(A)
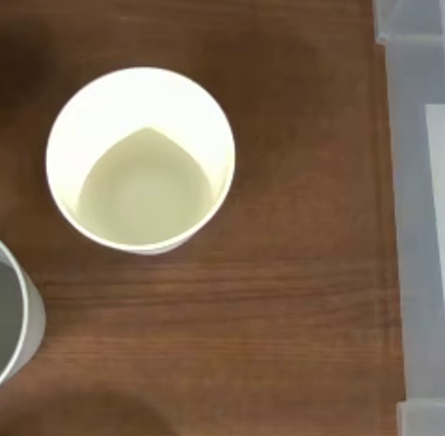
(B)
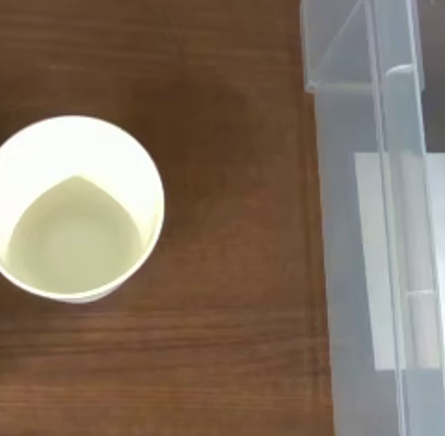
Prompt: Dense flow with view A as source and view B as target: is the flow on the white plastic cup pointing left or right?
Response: left

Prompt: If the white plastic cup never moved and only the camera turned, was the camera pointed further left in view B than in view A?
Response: no

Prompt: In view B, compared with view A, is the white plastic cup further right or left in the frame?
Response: left

